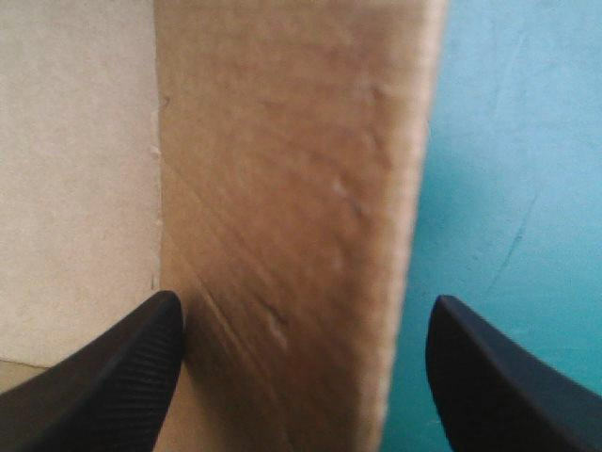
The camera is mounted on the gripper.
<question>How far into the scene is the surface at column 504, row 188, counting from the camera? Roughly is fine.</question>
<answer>About 16 cm from the camera.</answer>
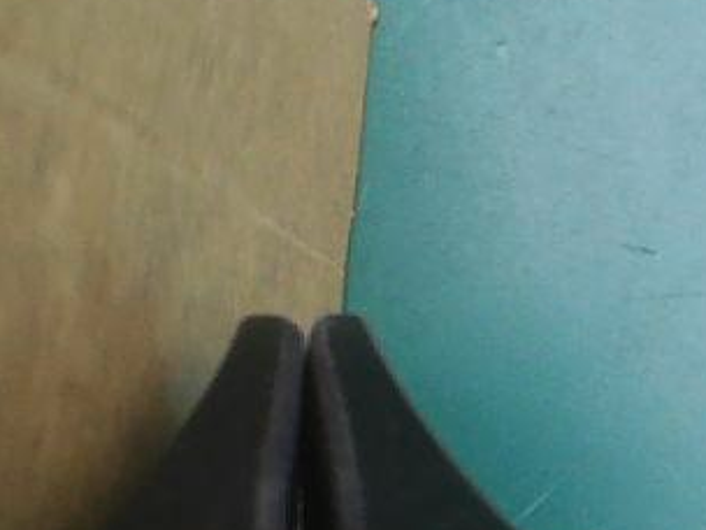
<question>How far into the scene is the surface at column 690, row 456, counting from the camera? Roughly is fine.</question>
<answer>About 23 cm from the camera.</answer>
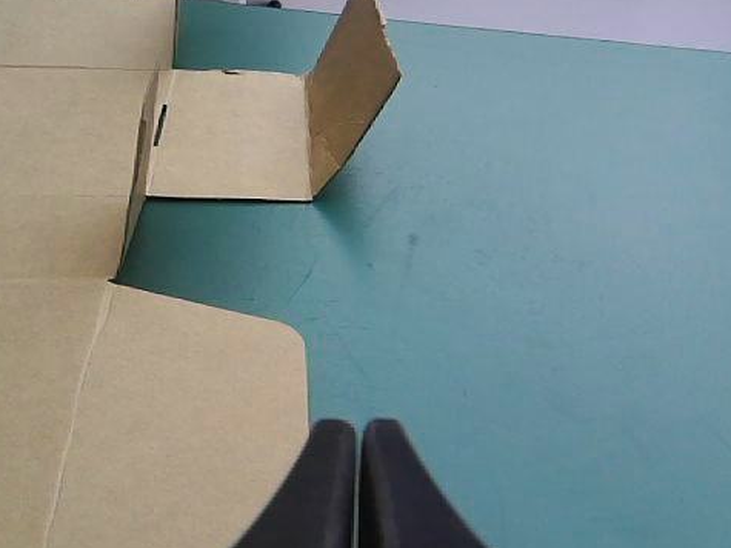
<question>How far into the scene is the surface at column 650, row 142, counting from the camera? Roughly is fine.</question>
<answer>About 57 cm from the camera.</answer>
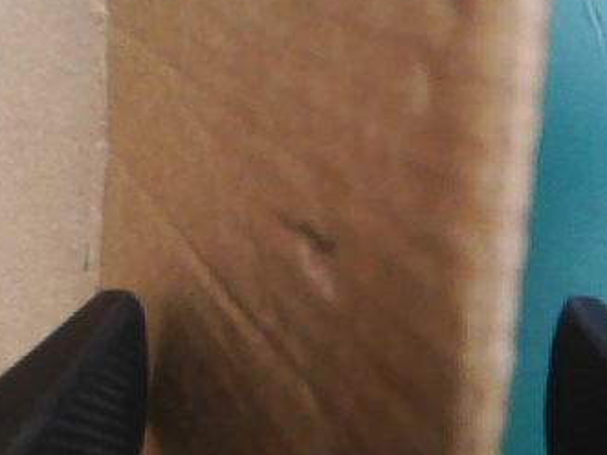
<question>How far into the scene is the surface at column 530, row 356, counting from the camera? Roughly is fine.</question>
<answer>About 18 cm from the camera.</answer>
